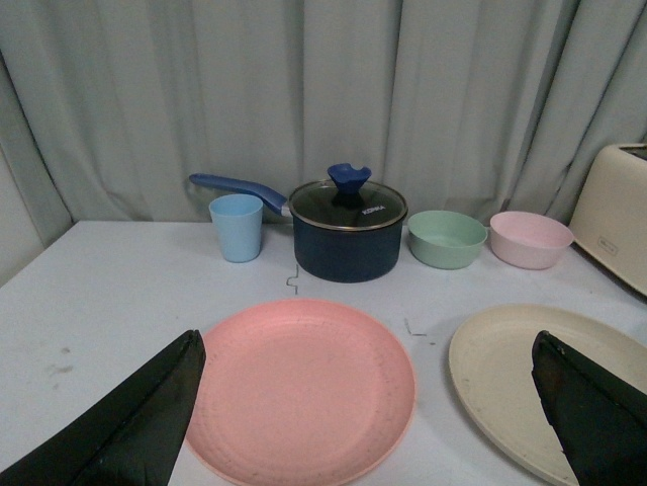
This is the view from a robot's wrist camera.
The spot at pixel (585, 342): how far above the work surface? 1.6 centimetres
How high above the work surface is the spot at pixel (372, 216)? 9.6 centimetres
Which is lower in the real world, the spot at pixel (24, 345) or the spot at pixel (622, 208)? The spot at pixel (24, 345)
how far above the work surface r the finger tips 26.0 centimetres
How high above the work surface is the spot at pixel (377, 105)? 21.8 centimetres
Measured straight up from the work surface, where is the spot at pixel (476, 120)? 19.8 centimetres
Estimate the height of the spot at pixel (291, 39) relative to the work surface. 30.0 centimetres
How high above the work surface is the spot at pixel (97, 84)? 23.8 centimetres
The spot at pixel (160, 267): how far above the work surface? 0.0 centimetres
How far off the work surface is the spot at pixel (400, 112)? 21.0 centimetres
